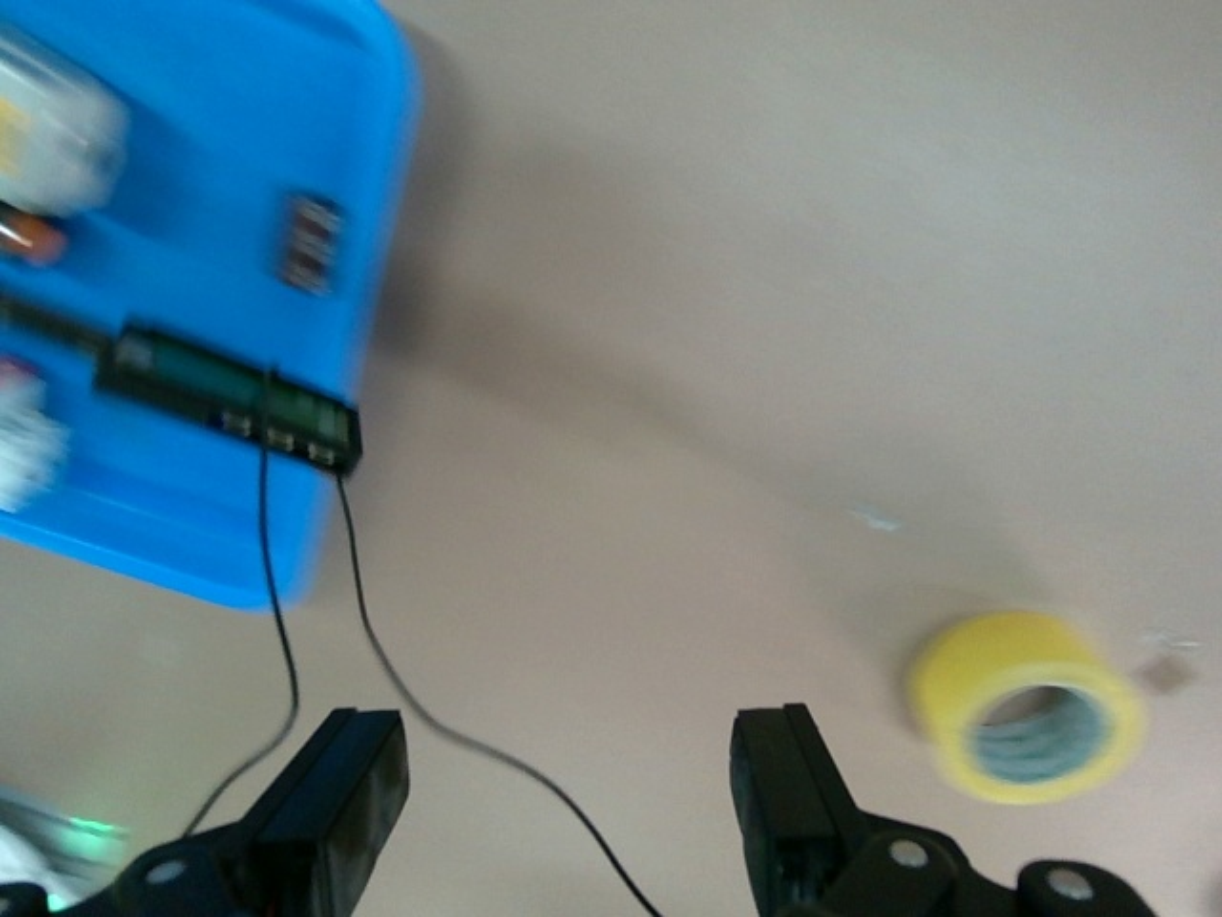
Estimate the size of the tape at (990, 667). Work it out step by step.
Physical span ~ 12.0 cm
Opposite edges: (984, 616), (1069, 795)
Span in the image = sqrt((1069 - 984)**2 + (795 - 616)**2) = 198 px
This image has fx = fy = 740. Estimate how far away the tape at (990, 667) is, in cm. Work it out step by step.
Distance from the camera = focal length * physical span / span in the image = 740 * 12.0 / 198 = 44.8 cm
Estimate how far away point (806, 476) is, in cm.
41.7
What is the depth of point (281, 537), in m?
0.417
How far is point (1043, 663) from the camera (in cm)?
40.4
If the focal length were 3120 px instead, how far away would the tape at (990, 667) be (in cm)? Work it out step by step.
Distance from the camera = focal length * physical span / span in the image = 3120 * 12.0 / 198 = 189.1 cm
